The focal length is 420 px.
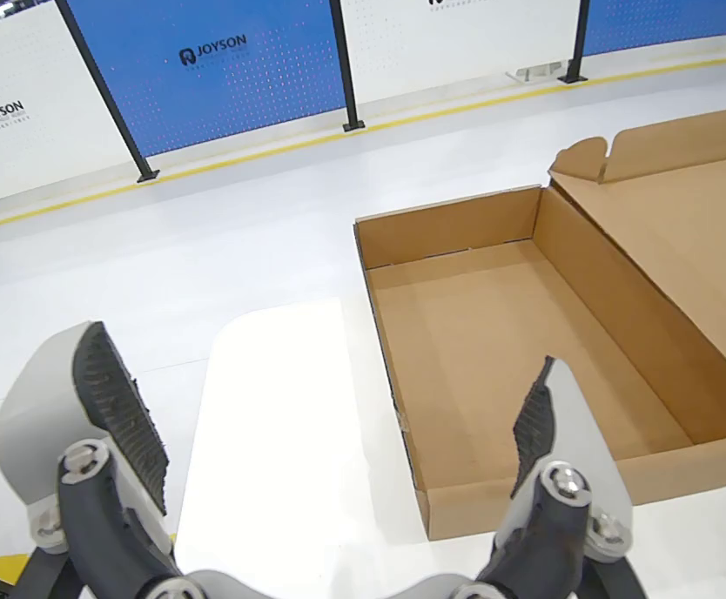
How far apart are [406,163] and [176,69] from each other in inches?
56.91

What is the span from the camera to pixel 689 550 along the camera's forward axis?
252 millimetres

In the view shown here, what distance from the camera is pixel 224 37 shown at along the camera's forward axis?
2.353 m

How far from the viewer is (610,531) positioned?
0.080 meters

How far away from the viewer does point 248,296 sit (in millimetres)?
1611

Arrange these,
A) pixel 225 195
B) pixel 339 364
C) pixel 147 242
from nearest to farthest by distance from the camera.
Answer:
pixel 339 364
pixel 147 242
pixel 225 195

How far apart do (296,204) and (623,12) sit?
7.662 feet

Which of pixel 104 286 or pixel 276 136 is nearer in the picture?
pixel 104 286

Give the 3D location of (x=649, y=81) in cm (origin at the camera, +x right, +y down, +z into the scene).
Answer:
(168.8, -128.4, 262.4)

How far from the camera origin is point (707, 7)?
2650mm

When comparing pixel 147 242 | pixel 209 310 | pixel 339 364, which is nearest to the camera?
pixel 339 364

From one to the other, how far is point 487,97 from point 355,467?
293.4 cm

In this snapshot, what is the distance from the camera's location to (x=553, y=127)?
7.705 feet

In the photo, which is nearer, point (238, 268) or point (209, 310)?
point (209, 310)

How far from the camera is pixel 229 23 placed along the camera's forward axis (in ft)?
7.605

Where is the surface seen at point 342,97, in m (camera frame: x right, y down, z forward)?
(-0.130, -1.255, 2.686)

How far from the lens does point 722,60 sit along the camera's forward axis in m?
2.724

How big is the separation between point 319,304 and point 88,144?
2804 mm

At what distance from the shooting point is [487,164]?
2138mm

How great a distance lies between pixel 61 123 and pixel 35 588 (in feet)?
10.259

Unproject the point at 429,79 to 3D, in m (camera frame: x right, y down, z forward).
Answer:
(0.416, -1.382, 2.774)

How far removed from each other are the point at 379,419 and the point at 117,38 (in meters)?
2.785

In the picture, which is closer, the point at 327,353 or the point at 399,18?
the point at 327,353
